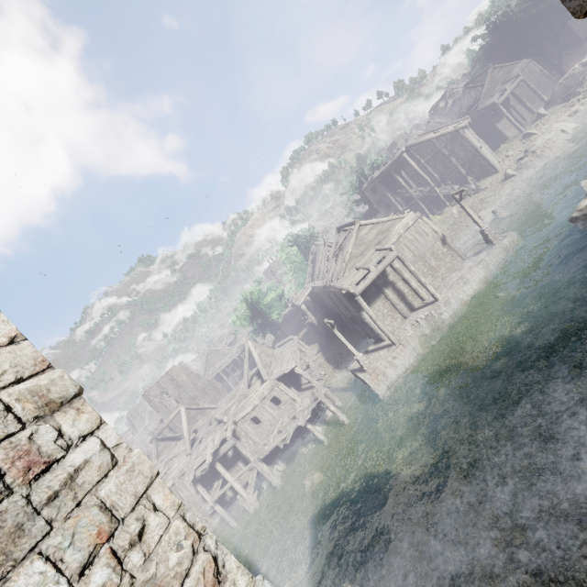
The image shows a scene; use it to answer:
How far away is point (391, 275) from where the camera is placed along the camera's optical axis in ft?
78.5

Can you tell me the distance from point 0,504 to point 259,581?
7.26 feet

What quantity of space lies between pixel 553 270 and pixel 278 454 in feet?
75.4

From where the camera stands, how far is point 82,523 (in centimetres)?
199

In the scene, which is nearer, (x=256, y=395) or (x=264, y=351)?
(x=256, y=395)

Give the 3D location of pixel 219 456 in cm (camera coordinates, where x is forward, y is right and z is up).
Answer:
(2203, -554, -1222)

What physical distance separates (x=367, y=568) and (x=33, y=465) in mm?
14350

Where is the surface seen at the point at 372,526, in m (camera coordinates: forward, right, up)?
(12.94, 3.50, -10.25)

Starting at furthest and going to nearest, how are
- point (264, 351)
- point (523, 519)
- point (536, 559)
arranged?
point (264, 351)
point (523, 519)
point (536, 559)

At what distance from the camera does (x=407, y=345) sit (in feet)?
68.1

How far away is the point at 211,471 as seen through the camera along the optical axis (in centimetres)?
2453

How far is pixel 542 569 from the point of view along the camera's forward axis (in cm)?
748

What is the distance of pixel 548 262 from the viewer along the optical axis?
17.6m

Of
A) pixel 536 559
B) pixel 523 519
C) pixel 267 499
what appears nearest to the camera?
pixel 536 559

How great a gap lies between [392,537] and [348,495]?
13.6 feet

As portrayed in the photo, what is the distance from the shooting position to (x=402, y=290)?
23.9 meters

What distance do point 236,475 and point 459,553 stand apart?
17.0m

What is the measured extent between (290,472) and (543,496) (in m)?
16.8

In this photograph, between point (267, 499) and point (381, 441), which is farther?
point (267, 499)

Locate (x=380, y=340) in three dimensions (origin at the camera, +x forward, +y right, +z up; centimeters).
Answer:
(2405, 710, -387)

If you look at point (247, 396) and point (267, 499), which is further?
point (247, 396)

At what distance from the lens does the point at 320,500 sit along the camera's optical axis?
17125mm

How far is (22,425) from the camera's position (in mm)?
2102
